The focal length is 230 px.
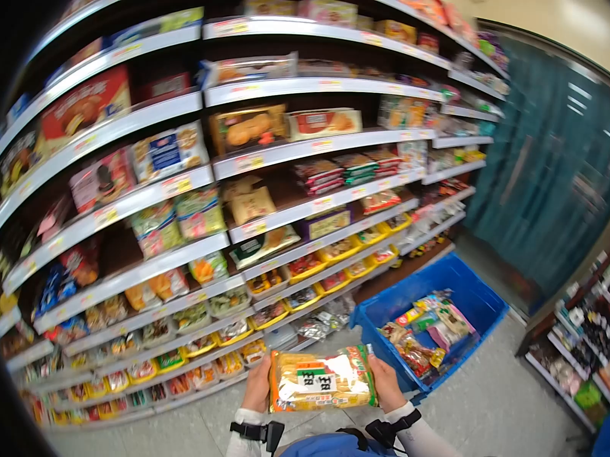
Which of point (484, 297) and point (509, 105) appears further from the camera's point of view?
point (509, 105)

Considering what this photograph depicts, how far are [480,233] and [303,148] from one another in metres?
1.730

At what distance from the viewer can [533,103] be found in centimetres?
80.0

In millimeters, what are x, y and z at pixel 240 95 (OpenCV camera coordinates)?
(-148, -286, 436)

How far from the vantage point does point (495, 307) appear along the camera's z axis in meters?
0.717

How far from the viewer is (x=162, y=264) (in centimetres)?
54.2

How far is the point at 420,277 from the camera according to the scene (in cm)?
91.0

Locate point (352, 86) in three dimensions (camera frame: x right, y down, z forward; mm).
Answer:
(115, -384, 537)

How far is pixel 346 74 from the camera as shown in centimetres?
61.3

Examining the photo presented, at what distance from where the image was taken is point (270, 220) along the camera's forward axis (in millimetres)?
675

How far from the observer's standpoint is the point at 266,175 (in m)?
0.832

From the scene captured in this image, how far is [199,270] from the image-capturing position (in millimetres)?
625

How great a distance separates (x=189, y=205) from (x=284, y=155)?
11.59 inches

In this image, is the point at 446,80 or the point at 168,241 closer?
the point at 168,241

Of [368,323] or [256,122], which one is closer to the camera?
[256,122]

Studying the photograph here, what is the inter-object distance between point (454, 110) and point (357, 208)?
0.663 metres

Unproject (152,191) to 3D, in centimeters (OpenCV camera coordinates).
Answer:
(-34.8, -8.5, 44.2)

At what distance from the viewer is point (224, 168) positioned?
508mm

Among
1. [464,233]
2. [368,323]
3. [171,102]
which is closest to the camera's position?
[171,102]

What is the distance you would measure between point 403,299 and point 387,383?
0.653m

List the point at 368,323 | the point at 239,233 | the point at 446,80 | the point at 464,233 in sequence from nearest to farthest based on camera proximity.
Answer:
the point at 239,233 → the point at 368,323 → the point at 446,80 → the point at 464,233

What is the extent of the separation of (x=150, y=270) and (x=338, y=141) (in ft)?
2.096

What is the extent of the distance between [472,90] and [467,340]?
1344 mm
